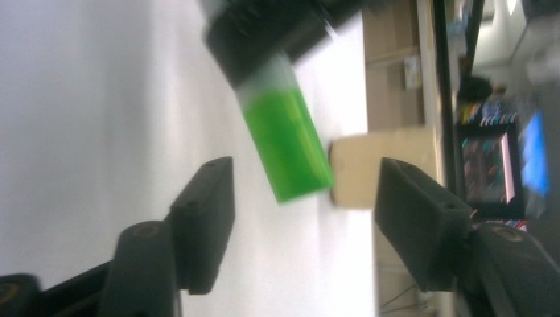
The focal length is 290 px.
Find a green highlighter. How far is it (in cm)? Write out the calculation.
Position in the image: (276, 115)
Edge pixels: (258, 69), (307, 193)
Span in pixels = sqrt((307 - 258)^2 + (193 - 69)^2) = 133 px
Physical span ≈ 4.8 cm
Distance from the camera = focal length * physical span / span in pixels = 290 * 4.8 / 133 = 10.5 cm
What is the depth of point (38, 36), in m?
0.101
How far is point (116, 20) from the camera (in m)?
0.125
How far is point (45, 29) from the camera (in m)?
0.103
